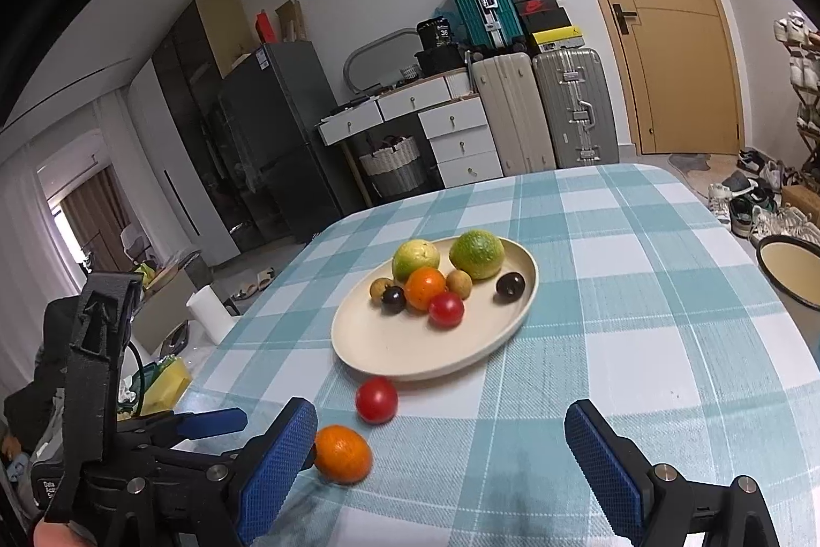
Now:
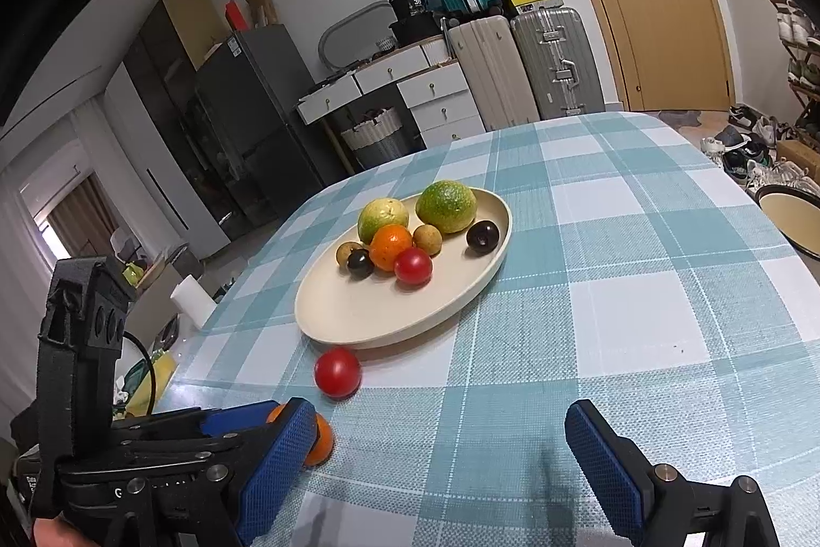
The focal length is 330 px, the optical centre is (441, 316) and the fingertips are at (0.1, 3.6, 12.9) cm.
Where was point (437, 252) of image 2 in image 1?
[467, 295]
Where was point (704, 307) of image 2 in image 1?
[699, 360]
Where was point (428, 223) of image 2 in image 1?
[460, 269]
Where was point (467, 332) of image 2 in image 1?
[495, 372]
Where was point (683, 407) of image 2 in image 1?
[675, 442]
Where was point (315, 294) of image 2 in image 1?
[350, 324]
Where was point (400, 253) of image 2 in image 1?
[436, 295]
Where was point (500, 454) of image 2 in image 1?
[523, 478]
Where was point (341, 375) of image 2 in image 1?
[381, 404]
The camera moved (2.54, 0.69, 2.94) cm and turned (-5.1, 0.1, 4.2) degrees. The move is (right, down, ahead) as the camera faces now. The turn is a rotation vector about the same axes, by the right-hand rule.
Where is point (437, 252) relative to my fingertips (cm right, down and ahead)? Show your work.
In image 1: (467, 295)
Lens distortion: small
With the camera's turn undone = (467, 295) rotated by (5.1, -0.1, -4.2) degrees = (464, 263)
Parallax in x = 464 - 437 = 27 px
Pixels from centre = 464 - 441 = 23 px
Depth = (focal length · move right - pixels from centre · move ahead) / parallax = (330 · 2.54 - 23 · 2.94) / 27 = (838.2 - 67.62) / 27 = 770.58 / 27 = 28.5 cm
Right of the camera = (x - centre x) · depth / focal length = (437 - 441) · 28.5 / 330 = -0.3 cm
Down from the camera = (y - centre y) · depth / focal length = (252 - 316) · 28.5 / 330 = -5.5 cm
From the fingertips = (right, down, depth) - fingertips = (-0.3, -5.5, 28.5) - (0.1, 3.6, 12.9) = (-0.4, -9.1, 15.6) cm
Would closing now pinch that exact spot? no
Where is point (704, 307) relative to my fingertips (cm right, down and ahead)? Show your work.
In image 1: (699, 360)
Lens distortion: too large to triangulate
Depth ≈ 15.2 cm
Right of the camera ≈ 15.9 cm
Down from the camera ≈ -0.5 cm
From the fingertips = (right, down, depth) - fingertips = (15.9, -0.5, 15.2) - (0.1, 3.6, 12.9) = (15.8, -4.1, 2.3) cm
Would closing now pinch that exact spot? no
